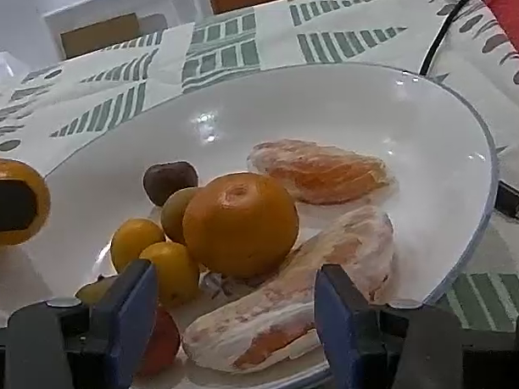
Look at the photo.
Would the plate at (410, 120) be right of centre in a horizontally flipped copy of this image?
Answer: no
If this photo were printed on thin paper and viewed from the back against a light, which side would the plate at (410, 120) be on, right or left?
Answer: left
